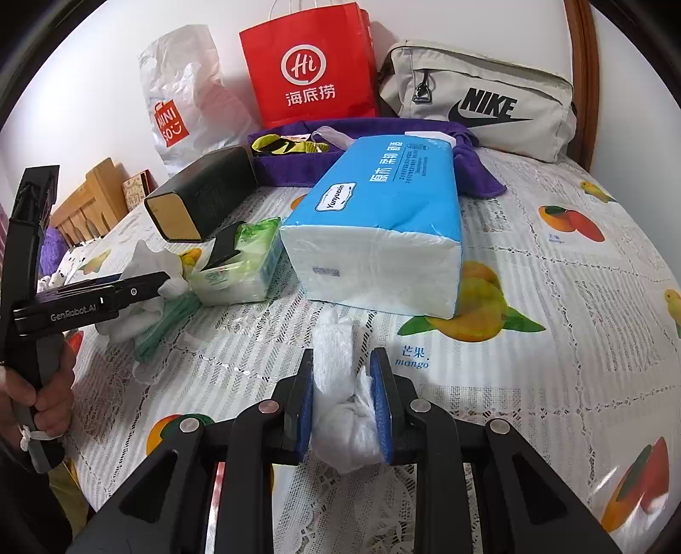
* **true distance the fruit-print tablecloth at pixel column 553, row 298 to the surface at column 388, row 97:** 43 cm
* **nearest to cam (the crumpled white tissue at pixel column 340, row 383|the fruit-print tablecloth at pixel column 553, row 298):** The crumpled white tissue
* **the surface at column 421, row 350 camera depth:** 13 cm
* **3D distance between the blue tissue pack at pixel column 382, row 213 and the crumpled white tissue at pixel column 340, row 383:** 8 cm
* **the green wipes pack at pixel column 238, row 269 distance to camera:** 15 cm
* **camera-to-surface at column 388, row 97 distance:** 37 cm
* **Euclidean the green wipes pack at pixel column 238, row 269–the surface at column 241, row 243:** 3 cm
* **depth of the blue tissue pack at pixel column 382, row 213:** 11 cm
